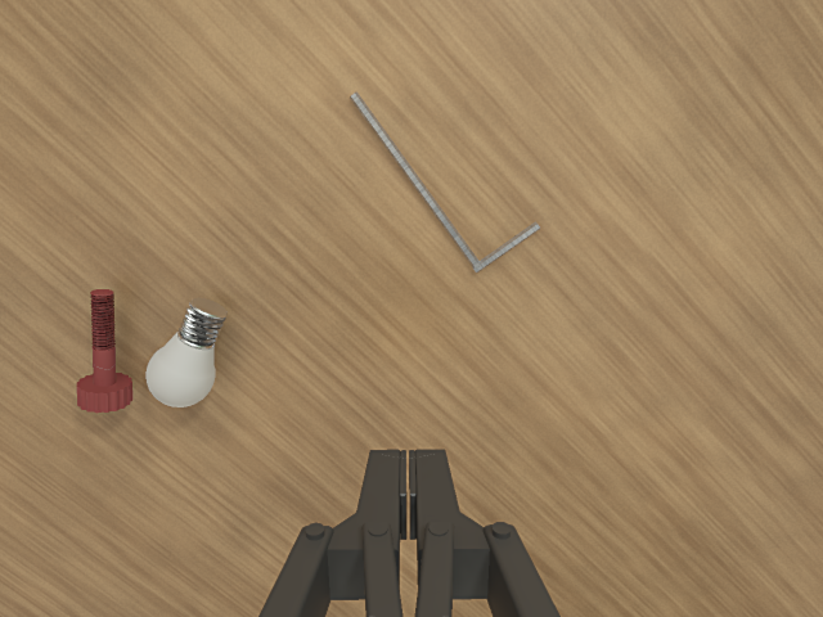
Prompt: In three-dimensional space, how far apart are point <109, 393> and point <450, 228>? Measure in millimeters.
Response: 139mm.

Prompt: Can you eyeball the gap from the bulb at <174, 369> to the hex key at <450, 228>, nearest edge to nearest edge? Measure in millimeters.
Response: 81mm.

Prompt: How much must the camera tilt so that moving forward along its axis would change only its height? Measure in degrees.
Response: 18 degrees.

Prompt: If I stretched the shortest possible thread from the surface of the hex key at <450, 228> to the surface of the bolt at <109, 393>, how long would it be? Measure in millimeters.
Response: 110mm.

